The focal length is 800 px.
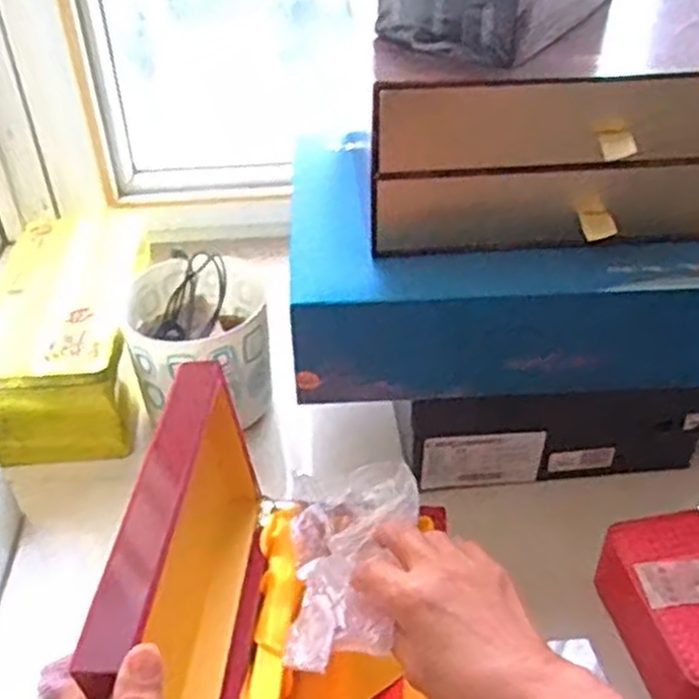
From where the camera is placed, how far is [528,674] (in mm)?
383

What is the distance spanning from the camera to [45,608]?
614mm

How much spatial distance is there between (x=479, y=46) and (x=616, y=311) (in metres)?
0.203

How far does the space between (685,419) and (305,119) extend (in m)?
0.642

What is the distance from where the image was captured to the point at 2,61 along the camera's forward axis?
0.853m

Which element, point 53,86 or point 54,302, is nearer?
point 54,302

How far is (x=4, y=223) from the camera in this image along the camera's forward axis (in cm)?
93.4

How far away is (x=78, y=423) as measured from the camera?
2.239 feet

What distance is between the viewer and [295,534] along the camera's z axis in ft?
1.821

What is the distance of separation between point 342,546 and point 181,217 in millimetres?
577

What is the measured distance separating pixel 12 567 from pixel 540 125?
1.737 feet

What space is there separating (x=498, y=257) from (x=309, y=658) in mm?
306

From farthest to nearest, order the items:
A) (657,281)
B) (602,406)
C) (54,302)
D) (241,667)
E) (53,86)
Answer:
(53,86) > (54,302) > (602,406) > (657,281) > (241,667)

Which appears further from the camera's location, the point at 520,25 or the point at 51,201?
the point at 51,201

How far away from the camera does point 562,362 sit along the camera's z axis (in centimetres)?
58.9

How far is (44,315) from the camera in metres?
0.719

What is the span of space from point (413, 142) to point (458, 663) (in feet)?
1.309

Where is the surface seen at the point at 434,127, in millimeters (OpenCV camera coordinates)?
(66, -172, 626)

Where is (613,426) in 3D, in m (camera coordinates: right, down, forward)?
(0.220, 0.065, 0.663)

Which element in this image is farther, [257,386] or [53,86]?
[53,86]

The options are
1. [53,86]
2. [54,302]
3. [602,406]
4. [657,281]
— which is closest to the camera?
[657,281]

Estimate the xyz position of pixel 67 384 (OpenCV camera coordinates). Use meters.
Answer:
(-0.233, 0.030, 0.661)

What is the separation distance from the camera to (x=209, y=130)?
1.041 m
